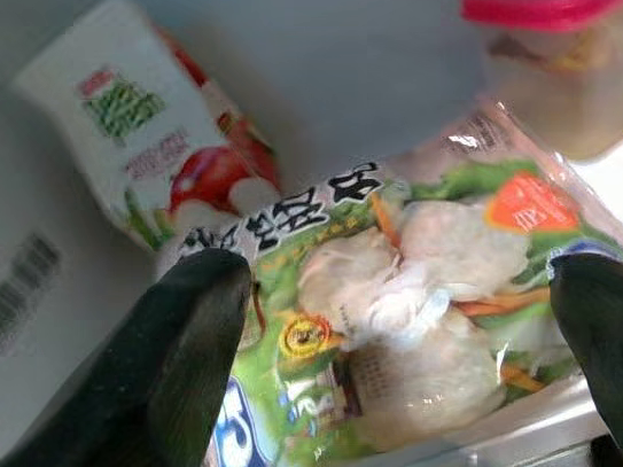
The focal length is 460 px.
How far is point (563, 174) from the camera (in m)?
0.17
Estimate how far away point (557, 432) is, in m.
0.14
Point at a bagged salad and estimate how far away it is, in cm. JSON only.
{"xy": [402, 322], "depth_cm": 13.6}
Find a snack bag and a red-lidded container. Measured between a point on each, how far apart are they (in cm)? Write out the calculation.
Snack bag: pixel (172, 160), depth ≈ 22.7 cm
Red-lidded container: pixel (598, 38), depth ≈ 17.9 cm
Gap across the image ≈ 18.9 cm
Depth gap = 22.7 − 17.9 = 4.8 cm
Total distance = √(gap across the image² + depth gap²) = √(18.9² + 4.8²) = 19.5 cm
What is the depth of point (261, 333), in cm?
15.1
